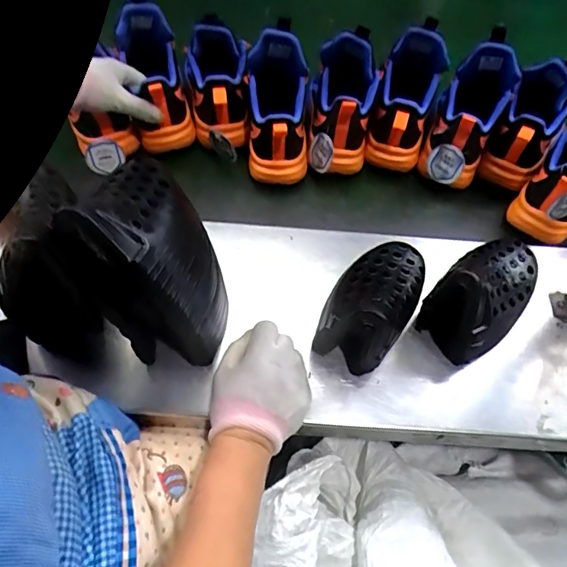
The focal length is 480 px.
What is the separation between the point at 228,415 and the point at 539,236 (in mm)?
457

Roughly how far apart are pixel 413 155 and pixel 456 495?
0.453m

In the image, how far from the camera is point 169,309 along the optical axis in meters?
0.408

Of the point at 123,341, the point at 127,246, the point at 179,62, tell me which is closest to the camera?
the point at 127,246

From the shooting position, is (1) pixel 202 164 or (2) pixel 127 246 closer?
(2) pixel 127 246

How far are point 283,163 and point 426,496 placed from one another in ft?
1.503

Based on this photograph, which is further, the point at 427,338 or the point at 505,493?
the point at 505,493

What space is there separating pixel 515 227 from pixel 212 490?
20.03 inches

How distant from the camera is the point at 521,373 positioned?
1.662ft

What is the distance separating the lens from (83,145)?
656 millimetres

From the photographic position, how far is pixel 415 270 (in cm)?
48.1

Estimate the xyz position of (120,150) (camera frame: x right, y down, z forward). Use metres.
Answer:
(-0.222, -0.181, 0.648)

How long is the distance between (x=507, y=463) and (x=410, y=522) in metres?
0.244

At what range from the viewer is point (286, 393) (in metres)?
0.427

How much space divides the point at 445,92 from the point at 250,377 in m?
0.541

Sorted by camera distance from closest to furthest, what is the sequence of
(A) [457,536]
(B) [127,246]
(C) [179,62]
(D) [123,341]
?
(B) [127,246] → (D) [123,341] → (A) [457,536] → (C) [179,62]

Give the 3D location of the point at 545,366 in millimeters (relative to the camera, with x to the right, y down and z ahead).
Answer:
(287, 91, 520)

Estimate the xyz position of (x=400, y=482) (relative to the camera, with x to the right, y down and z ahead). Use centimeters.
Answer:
(13.2, 22.5, 53.7)

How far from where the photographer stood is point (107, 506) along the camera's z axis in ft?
1.171

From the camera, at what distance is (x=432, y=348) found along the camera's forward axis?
0.508m

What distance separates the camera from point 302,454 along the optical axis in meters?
0.546

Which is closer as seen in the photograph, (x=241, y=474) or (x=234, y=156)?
(x=241, y=474)

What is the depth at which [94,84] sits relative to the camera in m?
0.566
